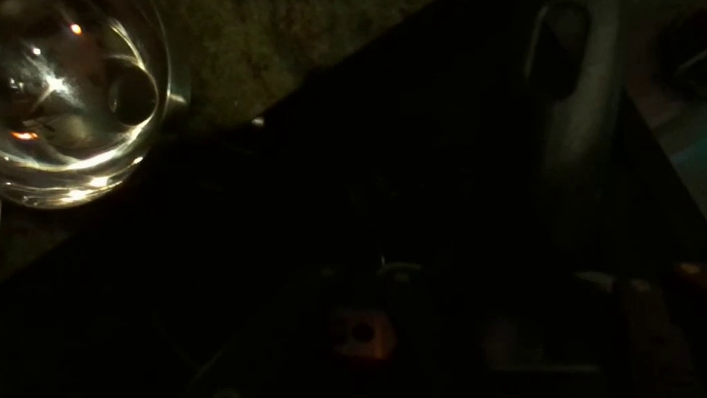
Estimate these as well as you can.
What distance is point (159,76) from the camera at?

10.0in

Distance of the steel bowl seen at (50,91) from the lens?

10.0in

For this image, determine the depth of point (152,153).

9.8in

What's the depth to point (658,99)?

9.4in

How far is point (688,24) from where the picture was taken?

9.4in

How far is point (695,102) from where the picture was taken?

9.4in

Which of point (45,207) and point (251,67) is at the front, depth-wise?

point (45,207)

